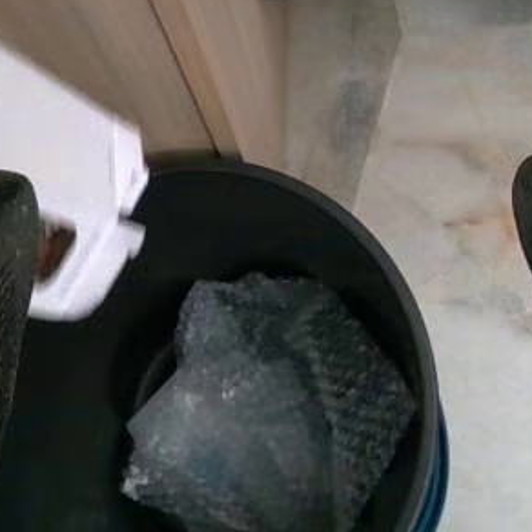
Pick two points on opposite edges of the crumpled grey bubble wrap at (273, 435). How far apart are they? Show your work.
True size: about 18.2 cm
Endpoints: (167, 379), (373, 487)
Size in pixels = sqrt((373 - 167)^2 + (487 - 379)^2) = 233 px
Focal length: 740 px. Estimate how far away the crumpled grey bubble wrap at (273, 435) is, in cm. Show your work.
Depth = focal length * true size / size in pixels = 740 * 18.2 / 233 = 57.8 cm
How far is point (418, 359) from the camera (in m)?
0.413
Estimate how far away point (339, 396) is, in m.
0.535
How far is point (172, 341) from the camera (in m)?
0.615
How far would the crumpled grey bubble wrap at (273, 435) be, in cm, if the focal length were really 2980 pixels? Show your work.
Depth = focal length * true size / size in pixels = 2980 * 18.2 / 233 = 232.8 cm
